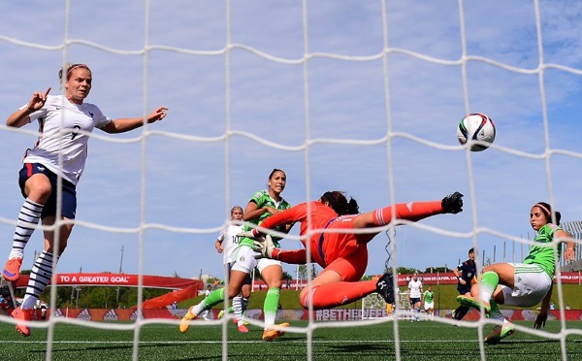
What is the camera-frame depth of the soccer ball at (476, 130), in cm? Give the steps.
Opposite edges: (456, 132), (496, 132)
Real size across the line of sight ≈ 30.2 cm
Apparent size = 496 − 456 = 40 px
Focal length ≈ 690 px
Distance from the camera = focal length × real size / apparent size = 690 × 30.2 / 40 = 521.0 cm
